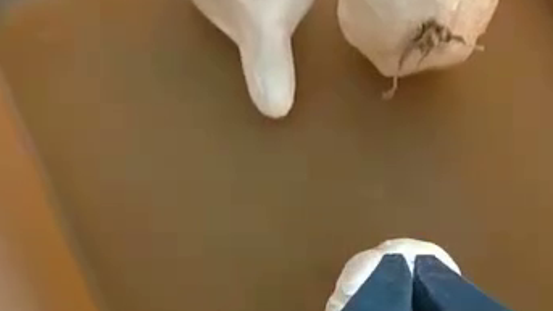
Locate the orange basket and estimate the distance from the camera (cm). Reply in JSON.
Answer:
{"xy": [133, 219], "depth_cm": 16.3}

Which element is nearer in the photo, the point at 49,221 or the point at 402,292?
the point at 402,292

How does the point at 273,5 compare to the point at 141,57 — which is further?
the point at 141,57

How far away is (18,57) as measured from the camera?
184 mm

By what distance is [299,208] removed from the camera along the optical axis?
0.516 feet

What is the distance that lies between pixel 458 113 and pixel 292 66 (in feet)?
0.176

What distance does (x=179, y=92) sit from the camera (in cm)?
17.3

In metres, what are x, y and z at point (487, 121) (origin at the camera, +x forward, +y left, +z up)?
(0.157, -0.066, 0.011)

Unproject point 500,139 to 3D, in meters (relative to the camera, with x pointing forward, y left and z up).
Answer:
(0.155, -0.069, 0.005)

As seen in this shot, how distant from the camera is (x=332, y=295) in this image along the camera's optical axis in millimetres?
147

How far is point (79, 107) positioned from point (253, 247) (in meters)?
0.071

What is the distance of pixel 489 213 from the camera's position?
149 mm

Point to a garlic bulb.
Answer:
[355, 277]

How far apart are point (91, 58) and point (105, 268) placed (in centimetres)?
6.7

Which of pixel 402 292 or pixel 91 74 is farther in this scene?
pixel 91 74

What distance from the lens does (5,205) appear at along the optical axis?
167 millimetres

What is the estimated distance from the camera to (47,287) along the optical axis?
0.520 ft

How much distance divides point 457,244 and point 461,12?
0.214 ft

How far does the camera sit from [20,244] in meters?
0.162
